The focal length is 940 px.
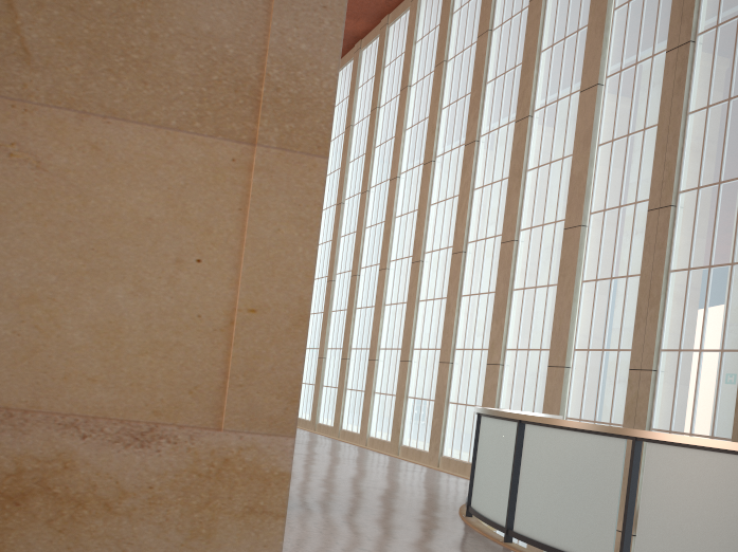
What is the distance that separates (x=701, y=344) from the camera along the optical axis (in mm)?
18942

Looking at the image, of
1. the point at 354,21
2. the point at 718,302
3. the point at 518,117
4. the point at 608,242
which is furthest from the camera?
the point at 354,21

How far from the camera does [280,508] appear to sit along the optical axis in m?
6.68

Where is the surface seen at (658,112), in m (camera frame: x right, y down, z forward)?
(6.39, -3.58, 21.74)

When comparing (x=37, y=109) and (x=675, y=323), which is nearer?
(x=37, y=109)

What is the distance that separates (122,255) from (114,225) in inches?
8.2

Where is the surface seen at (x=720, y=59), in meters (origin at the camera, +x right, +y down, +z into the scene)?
(7.10, -4.34, 20.06)

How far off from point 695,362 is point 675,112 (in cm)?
550

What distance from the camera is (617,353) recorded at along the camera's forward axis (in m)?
21.5

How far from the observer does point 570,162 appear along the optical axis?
2489cm

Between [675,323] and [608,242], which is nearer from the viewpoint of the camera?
[675,323]

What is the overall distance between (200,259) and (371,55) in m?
36.7

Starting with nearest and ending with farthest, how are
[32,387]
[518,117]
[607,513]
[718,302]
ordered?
[32,387] → [607,513] → [718,302] → [518,117]

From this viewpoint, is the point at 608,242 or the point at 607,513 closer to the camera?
the point at 607,513

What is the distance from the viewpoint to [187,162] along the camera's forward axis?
667 cm

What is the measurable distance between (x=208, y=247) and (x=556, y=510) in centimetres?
661

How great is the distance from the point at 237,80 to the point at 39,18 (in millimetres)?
1392

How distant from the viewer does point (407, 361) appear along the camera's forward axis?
32558 mm

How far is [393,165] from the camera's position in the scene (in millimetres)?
36873

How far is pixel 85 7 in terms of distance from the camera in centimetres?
650

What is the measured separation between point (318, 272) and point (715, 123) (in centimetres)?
2691

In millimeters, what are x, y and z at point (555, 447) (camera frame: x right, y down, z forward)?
(2316, 2141, 11659)

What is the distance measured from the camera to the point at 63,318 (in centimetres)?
629
